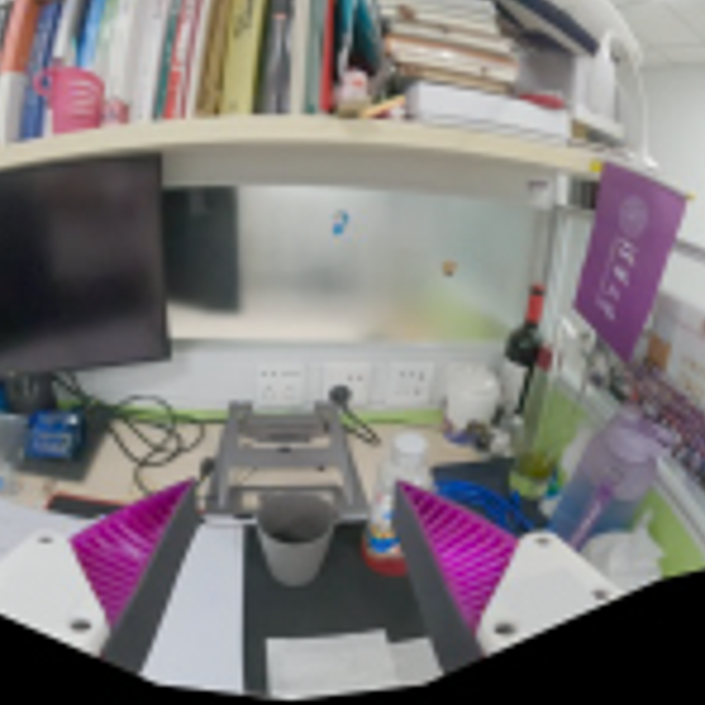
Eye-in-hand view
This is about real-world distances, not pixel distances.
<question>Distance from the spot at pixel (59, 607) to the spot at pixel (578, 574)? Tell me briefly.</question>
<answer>Approximately 0.117 metres.</answer>
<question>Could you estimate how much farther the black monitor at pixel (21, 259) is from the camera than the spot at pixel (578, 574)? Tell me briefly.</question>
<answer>Approximately 0.362 metres.</answer>
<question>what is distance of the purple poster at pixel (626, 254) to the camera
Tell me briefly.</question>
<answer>It's roughly 0.346 metres from the lens.</answer>
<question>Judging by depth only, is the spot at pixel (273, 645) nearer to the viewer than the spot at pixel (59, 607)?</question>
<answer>No.</answer>
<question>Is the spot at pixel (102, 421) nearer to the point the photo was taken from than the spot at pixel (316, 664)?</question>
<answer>No.</answer>
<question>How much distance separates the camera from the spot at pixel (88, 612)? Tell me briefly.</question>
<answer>Approximately 0.060 metres.</answer>
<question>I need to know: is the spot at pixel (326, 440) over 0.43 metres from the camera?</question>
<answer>Yes.</answer>
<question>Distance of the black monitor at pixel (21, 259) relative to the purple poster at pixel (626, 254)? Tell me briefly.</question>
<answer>My estimate is 0.755 metres.</answer>
